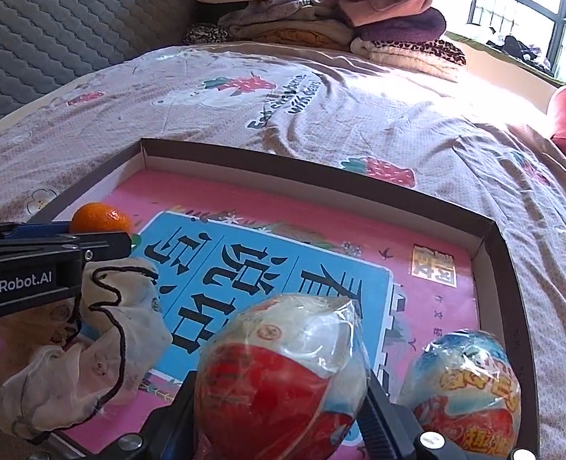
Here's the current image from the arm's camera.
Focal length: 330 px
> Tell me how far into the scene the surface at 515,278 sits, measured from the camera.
0.159 meters
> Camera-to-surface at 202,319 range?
0.158 meters
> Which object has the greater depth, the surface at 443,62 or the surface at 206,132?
the surface at 443,62
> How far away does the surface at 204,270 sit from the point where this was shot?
0.185 meters
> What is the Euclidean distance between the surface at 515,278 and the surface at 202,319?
0.181 meters
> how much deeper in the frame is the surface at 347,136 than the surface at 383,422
0.283 meters
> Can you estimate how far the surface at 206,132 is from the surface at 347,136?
0.154 meters
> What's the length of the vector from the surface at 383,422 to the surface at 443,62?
1.158 meters
